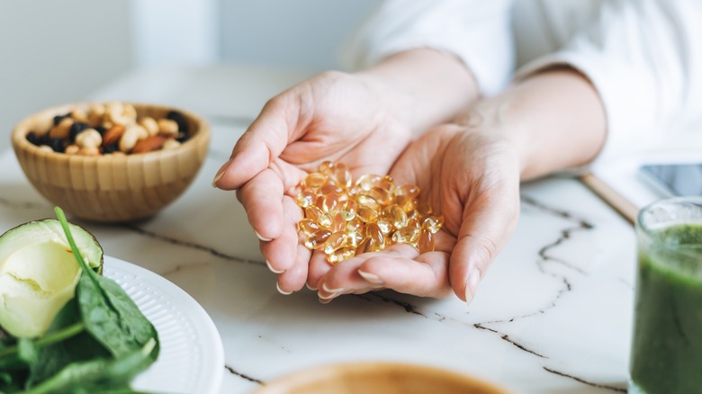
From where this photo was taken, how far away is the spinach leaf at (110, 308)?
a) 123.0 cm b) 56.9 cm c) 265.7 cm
b
